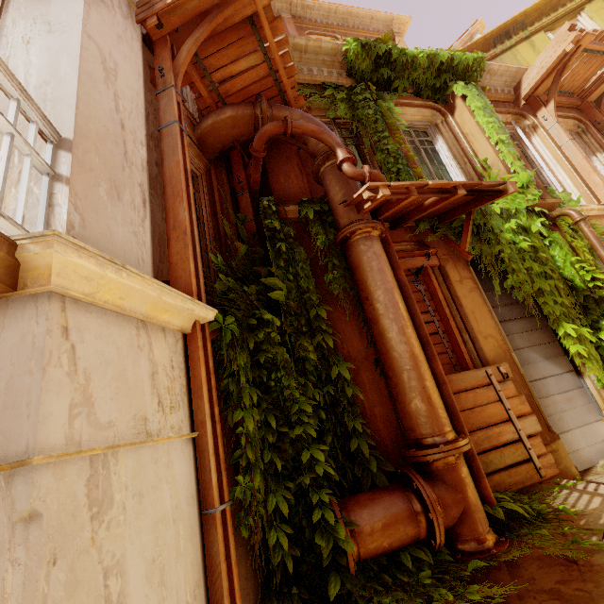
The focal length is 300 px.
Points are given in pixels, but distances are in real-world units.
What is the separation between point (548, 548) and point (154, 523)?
317 centimetres

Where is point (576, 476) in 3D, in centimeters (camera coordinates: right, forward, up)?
(345, 380, -219)

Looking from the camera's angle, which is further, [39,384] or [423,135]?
[423,135]

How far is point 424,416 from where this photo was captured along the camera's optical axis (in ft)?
10.6

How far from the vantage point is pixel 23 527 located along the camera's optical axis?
3.55 ft

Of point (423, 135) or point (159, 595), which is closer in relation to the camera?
point (159, 595)

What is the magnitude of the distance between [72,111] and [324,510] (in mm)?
3654

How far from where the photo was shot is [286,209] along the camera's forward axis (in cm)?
462

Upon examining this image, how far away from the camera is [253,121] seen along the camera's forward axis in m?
4.72

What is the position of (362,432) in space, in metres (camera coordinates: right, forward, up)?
(0.72, 3.57, -1.54)

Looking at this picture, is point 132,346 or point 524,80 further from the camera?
point 524,80

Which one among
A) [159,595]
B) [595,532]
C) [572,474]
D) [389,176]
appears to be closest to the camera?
[159,595]

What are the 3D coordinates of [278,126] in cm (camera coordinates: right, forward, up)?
(-32, 414, 240)

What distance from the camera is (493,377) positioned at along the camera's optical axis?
455cm

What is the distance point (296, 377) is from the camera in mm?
3439

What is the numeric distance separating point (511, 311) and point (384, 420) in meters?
3.69

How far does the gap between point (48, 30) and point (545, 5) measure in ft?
51.1

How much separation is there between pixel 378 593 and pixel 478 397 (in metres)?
2.98

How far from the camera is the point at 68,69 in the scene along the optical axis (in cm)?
227

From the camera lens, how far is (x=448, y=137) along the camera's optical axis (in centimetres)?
746

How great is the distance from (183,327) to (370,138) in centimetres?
643

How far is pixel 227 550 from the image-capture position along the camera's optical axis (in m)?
1.89

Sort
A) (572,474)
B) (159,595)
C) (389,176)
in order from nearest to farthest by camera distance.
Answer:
(159,595)
(572,474)
(389,176)
